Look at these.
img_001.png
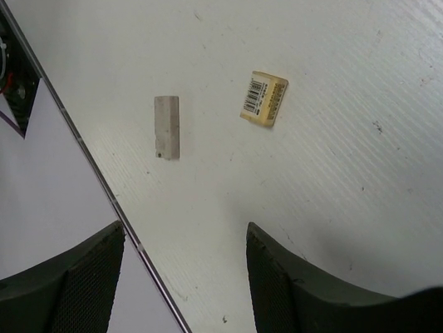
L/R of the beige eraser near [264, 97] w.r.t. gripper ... Right.
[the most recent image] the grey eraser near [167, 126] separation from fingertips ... 15.4 centimeters.
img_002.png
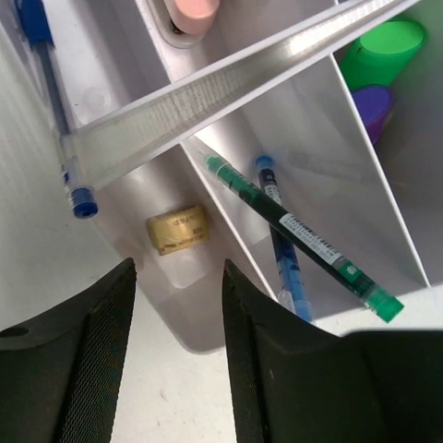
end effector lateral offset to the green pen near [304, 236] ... Right: 5.3 centimeters.
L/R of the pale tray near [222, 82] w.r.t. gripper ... Right.
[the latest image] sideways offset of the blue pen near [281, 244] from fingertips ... Right: 4.7 centimeters.
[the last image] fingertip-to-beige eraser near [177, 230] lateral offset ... Left: 0.3 centimeters.
